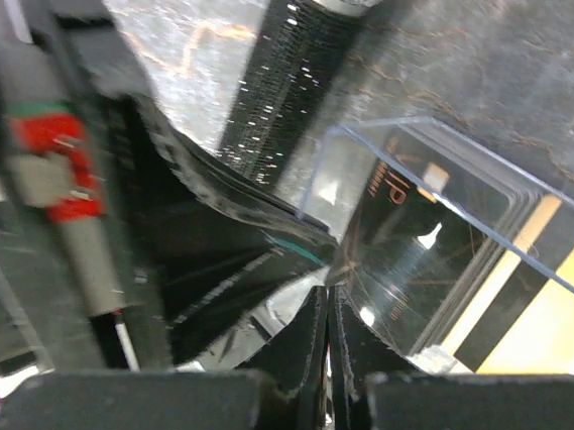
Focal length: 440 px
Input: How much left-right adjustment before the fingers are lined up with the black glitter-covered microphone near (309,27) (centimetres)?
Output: Left: 0.8 cm
